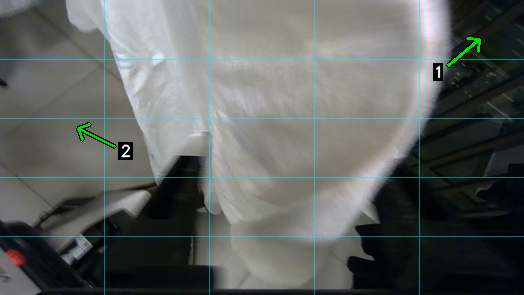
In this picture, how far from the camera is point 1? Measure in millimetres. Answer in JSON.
{"result_mm": 536}
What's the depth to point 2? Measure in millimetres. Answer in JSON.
{"result_mm": 1165}
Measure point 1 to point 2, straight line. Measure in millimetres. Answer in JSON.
{"result_mm": 1425}
